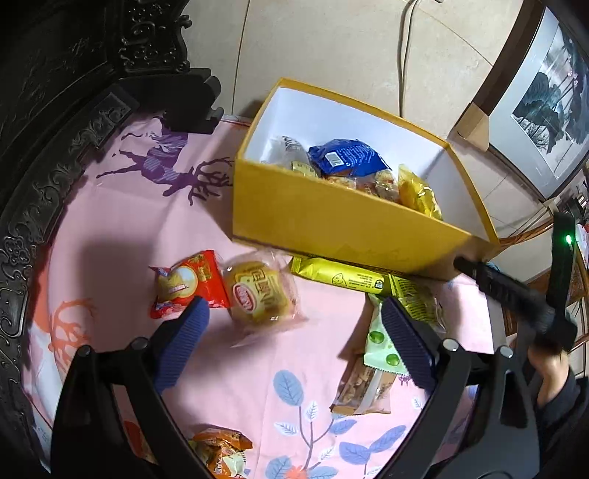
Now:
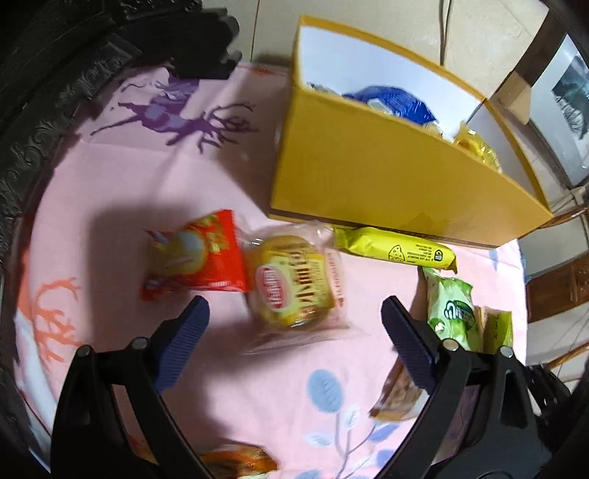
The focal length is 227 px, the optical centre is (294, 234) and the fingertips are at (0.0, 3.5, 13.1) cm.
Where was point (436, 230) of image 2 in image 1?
[379, 263]
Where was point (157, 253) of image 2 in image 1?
[162, 283]
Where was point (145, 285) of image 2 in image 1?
[155, 307]
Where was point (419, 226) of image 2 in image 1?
[363, 260]
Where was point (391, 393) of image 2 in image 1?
[344, 391]
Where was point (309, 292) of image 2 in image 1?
[269, 296]
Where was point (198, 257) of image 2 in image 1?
[191, 284]
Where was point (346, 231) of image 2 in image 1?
[301, 260]
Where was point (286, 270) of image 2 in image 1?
[252, 285]
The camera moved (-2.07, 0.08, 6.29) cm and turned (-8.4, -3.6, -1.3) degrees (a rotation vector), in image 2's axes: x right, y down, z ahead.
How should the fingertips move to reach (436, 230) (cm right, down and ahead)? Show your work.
In image 1: (379, 263)
Lens distortion: too large to triangulate
Estimated depth ≈ 18.3 cm
Right of the camera ≈ 13.4 cm
Down from the camera ≈ -0.4 cm
From the fingertips = (right, down, depth) − fingertips = (13.4, -0.4, 18.3) − (0.0, 3.5, 13.1) = (13.4, -3.9, 5.2) cm
If I closed now, would that point be between the fingertips? no
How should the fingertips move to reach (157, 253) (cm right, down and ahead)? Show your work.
In image 1: (162, 283)
Lens distortion: too large to triangulate
Estimated depth ≈ 13.9 cm
Right of the camera ≈ -9.6 cm
Down from the camera ≈ 1.4 cm
From the fingertips = (right, down, depth) − fingertips = (-9.6, 1.4, 13.9) − (0.0, 3.5, 13.1) = (-9.6, -2.1, 0.8) cm
If I closed now, would that point be between the fingertips? no
